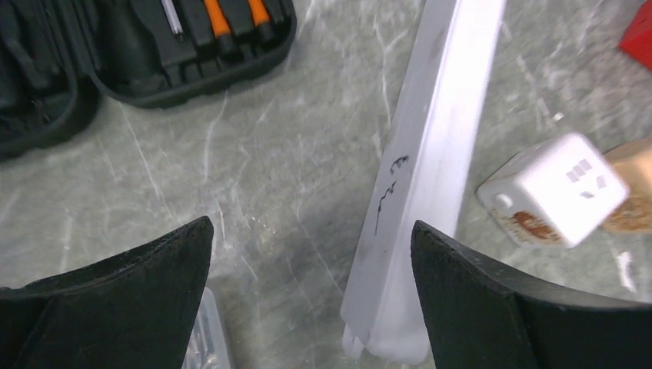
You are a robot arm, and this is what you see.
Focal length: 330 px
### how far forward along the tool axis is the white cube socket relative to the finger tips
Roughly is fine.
5 centimetres

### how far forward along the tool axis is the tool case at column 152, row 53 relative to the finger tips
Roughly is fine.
14 centimetres

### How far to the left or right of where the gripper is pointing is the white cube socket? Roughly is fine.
right 15 centimetres

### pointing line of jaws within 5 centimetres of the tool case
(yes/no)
no

